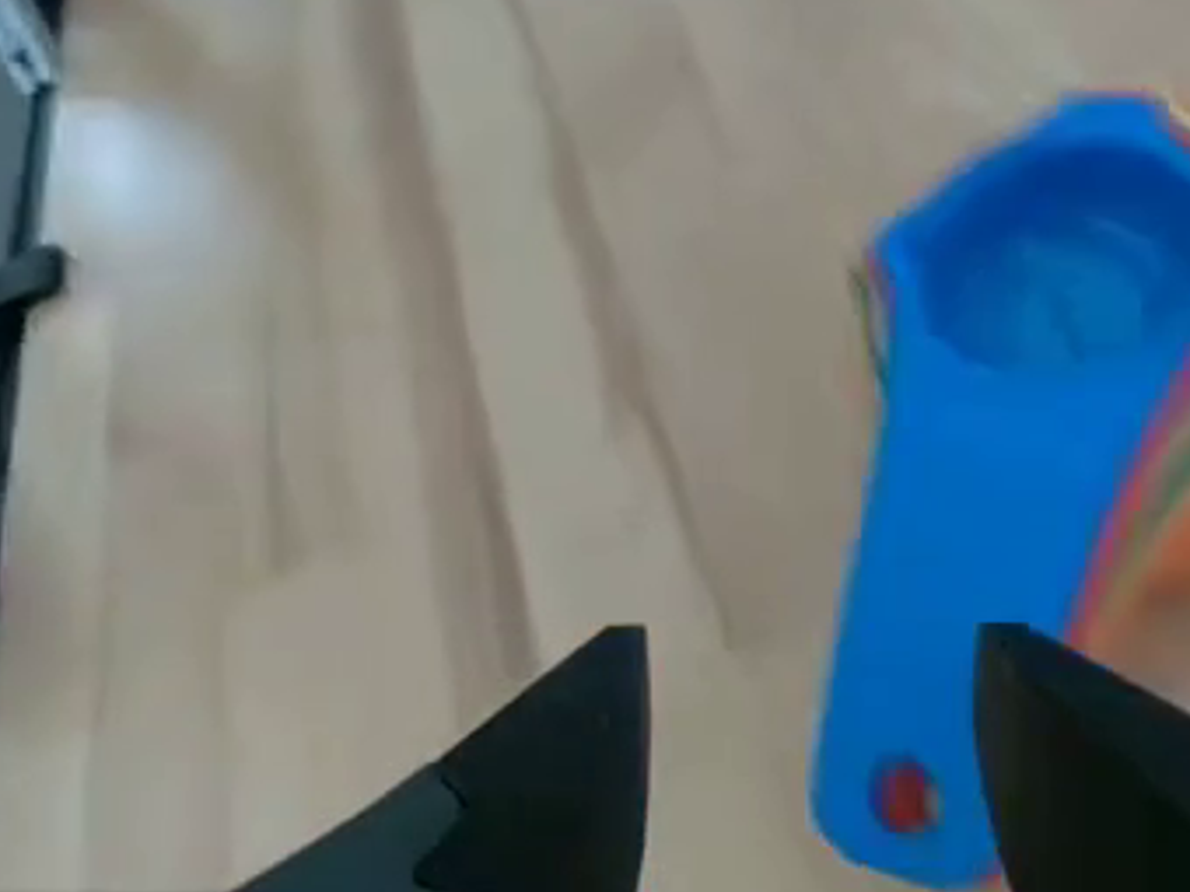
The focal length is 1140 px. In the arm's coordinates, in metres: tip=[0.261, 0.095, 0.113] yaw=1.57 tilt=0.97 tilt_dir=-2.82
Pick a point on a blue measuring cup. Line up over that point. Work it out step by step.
Blue measuring cup: pixel (1055, 274)
Spot straight below the gripper: (962, 813)
Gap right in the image ≈ 0.026 m
Gap up in the image ≈ 0.094 m
Image right, in the arm's axes = (cos(yaw), sin(yaw)) = (cos(1.57), sin(1.57)) = (0.001, 1.000)
Image up, in the arm's axes = (-sin(yaw), cos(yaw)) = (-1.000, 0.001)
Move = gap right * image right + gap up * image up = 0.026 * (0.001, 1.000) + 0.094 * (-1.000, 0.001) = (-0.094, 0.026) m
Goal = tip + move = (0.261, 0.095) + (-0.094, 0.026) = (0.167, 0.121) m
Length of the move = sqrt((-0.094)^2 + 0.026^2) = 0.098 m
Lined up before the move (within 0.02 m)? 0.098 >= 0.02, so no
